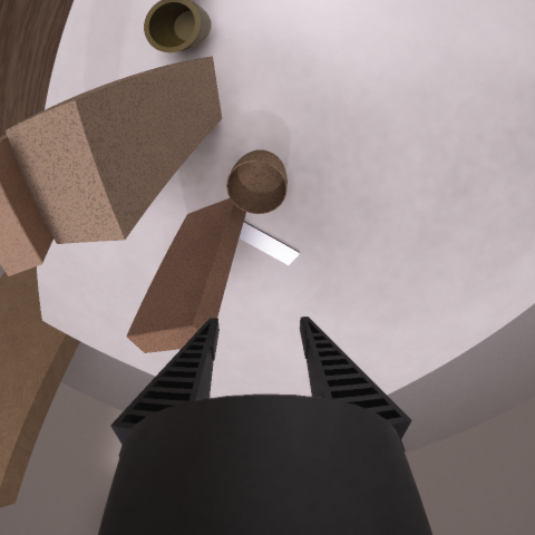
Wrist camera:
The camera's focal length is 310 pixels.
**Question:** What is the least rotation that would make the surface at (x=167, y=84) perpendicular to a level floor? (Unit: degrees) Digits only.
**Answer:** 0

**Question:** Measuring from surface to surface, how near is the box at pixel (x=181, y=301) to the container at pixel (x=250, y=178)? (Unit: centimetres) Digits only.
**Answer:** 1

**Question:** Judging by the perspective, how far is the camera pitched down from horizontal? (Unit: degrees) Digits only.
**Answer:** 48

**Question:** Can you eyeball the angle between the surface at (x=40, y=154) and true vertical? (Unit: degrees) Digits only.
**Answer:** 90

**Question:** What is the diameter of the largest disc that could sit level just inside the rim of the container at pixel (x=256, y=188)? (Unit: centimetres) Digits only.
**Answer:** 5

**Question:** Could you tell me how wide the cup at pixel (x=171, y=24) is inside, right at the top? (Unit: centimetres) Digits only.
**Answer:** 4

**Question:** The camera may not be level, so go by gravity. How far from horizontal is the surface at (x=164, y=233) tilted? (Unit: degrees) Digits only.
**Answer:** 0

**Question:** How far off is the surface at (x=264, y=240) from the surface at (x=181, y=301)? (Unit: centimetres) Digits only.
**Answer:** 16

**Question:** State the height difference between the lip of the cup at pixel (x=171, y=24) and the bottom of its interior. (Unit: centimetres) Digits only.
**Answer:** 4

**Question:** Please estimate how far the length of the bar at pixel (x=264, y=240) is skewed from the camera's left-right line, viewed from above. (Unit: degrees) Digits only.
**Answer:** 32

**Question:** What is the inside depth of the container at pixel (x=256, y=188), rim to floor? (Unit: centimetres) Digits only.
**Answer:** 3

